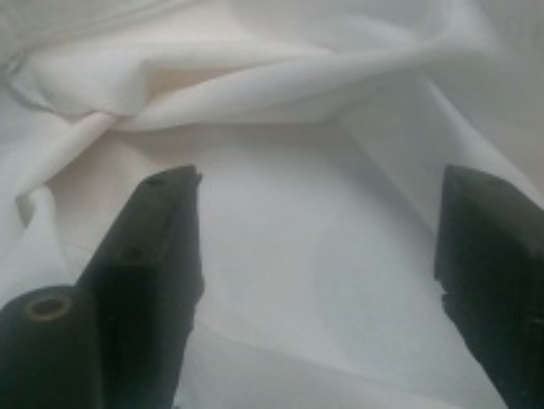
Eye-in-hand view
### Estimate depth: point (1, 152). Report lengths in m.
Approximately 0.214 meters.

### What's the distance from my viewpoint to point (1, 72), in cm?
Its depth is about 21.2 centimeters.

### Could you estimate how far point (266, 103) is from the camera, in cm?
Somewhere near 21.3 centimeters.

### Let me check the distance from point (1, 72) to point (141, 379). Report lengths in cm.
Around 17.7 centimeters.

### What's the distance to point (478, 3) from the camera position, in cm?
19.1 centimeters.

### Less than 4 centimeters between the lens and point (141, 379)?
No.

